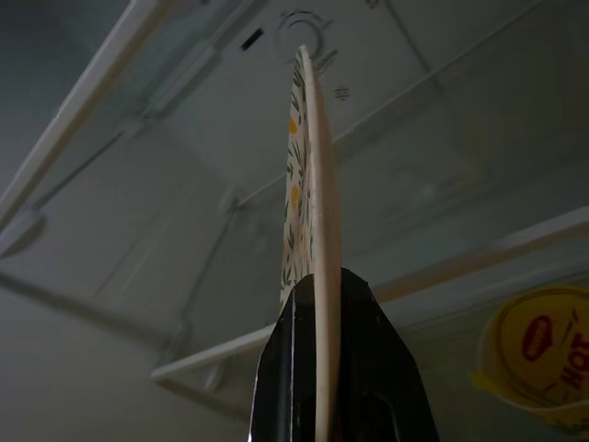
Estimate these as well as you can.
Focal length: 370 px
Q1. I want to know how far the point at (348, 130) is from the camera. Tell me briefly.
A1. Approximately 44.4 centimeters.

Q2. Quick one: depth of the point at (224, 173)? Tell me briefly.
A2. 52.0 centimeters.

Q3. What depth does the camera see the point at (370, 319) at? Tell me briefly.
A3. Close to 7.3 centimeters.

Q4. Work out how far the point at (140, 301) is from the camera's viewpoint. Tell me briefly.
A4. 36.6 centimeters or so.

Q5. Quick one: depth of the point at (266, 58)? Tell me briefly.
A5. Depth: 41.3 centimeters.

